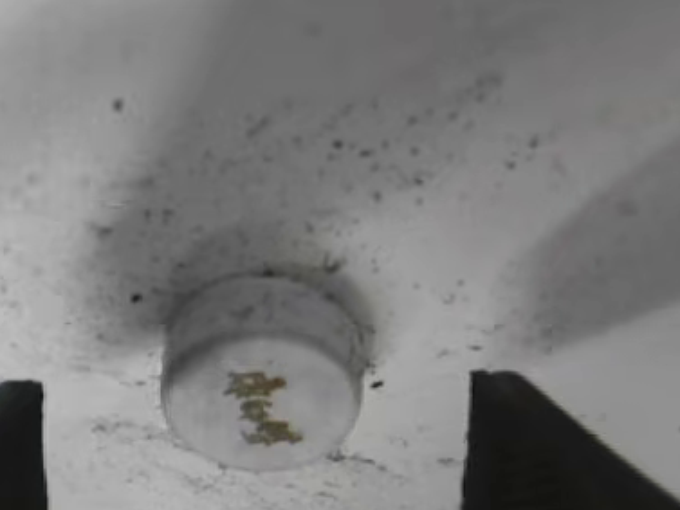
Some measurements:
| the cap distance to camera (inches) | 4.7 |
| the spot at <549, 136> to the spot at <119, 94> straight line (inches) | 2.1 |
